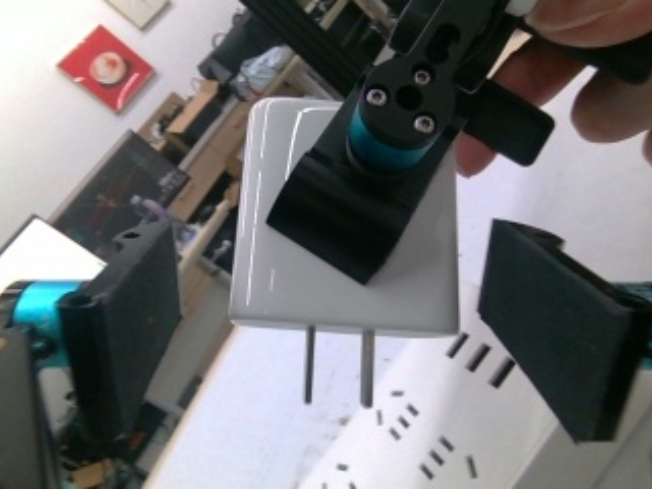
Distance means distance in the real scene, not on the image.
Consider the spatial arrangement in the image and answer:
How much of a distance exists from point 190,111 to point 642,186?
3117mm

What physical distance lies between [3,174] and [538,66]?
3.184 m

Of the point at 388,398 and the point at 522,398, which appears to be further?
the point at 388,398

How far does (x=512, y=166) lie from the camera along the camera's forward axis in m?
0.309

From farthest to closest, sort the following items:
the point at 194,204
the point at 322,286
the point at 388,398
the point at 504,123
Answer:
the point at 194,204 → the point at 388,398 → the point at 504,123 → the point at 322,286

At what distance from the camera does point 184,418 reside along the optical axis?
18.79 inches

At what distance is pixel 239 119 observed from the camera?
9.594 ft

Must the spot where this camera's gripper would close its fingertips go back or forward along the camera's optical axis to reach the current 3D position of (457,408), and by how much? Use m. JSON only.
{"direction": "forward", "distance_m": 0.064}

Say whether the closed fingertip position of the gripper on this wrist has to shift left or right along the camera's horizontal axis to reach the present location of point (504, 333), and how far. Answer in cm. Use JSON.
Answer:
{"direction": "right", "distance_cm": 4.0}

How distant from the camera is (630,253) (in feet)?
0.657

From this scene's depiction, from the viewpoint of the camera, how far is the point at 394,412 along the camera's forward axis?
202mm

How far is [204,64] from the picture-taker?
3114mm

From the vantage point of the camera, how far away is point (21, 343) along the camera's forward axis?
0.060 metres

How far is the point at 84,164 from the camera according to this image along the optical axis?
2783mm

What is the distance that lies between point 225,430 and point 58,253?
1506 millimetres

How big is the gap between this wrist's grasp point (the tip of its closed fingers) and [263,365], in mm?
318

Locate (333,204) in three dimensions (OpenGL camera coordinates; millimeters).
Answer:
(1, 9, -98)

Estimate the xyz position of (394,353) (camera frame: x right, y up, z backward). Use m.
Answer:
(0.041, -0.067, -0.278)

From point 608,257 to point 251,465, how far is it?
0.863 ft

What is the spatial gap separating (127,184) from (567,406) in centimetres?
195.0

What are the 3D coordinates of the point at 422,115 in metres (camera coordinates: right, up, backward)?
(0.020, 0.027, -0.092)

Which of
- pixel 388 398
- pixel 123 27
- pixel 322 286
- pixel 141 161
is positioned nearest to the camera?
pixel 322 286

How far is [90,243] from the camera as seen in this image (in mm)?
1674

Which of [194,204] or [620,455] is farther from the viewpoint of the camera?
[194,204]

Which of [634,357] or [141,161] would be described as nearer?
[634,357]

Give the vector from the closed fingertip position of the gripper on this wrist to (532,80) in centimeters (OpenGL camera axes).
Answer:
(6.5, 6.0, -3.1)

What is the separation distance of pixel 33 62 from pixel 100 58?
1.368 feet
